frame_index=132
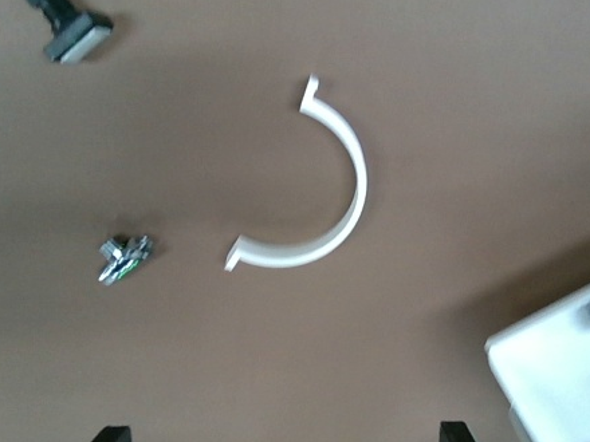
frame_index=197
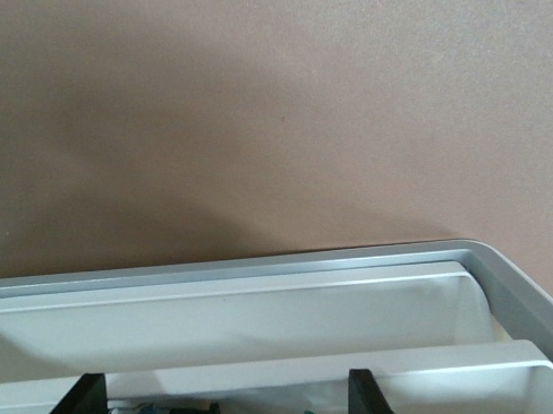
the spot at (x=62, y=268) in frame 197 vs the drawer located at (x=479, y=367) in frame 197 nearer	The drawer located at (x=479, y=367) in frame 197
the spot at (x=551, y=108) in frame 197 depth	202 millimetres
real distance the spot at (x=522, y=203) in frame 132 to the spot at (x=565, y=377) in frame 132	192 millimetres
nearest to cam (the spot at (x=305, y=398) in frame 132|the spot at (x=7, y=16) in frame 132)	The spot at (x=7, y=16) in frame 132
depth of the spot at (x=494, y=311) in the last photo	191 millimetres
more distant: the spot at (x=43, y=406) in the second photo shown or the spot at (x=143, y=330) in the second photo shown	The spot at (x=143, y=330) in the second photo shown
